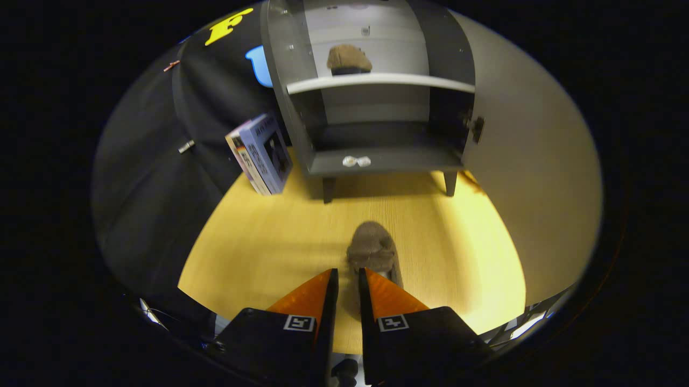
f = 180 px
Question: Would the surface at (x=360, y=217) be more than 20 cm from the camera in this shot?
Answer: yes

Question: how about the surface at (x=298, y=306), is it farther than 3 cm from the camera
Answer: yes

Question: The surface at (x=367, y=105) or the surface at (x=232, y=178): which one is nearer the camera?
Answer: the surface at (x=367, y=105)

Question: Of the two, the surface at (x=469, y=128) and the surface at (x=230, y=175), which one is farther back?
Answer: the surface at (x=230, y=175)

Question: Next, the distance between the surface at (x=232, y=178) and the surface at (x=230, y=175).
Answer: 2 cm

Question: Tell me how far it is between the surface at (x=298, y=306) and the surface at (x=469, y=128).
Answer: 38 cm

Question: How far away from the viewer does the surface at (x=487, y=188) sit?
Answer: 24 cm

